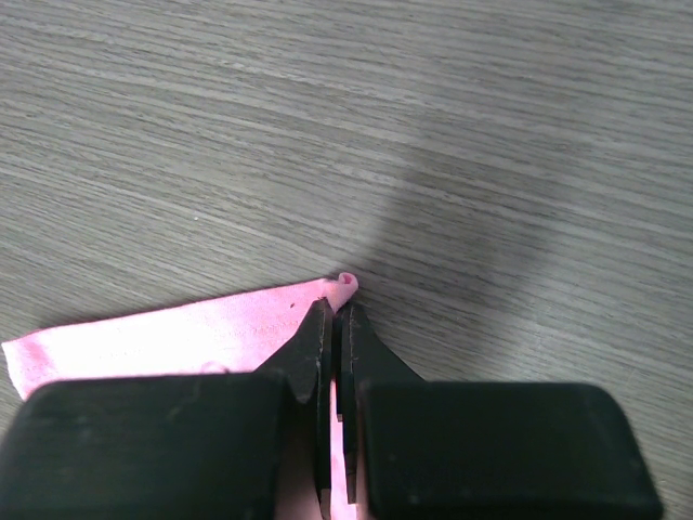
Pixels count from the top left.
The spot at pixel x=396, y=125 is it farther from camera than the spot at pixel x=92, y=132?
no

I'd like to know how much farther the spot at pixel x=421, y=195 is than the spot at pixel x=188, y=416 from where the camera is. Use cm. Number only.
10.5

which one is more distant the spot at pixel x=670, y=283 or the spot at pixel x=371, y=445
spot at pixel x=670, y=283

Judge whether the spot at pixel x=330, y=208 lies more than 7.7 cm away from the camera.
yes

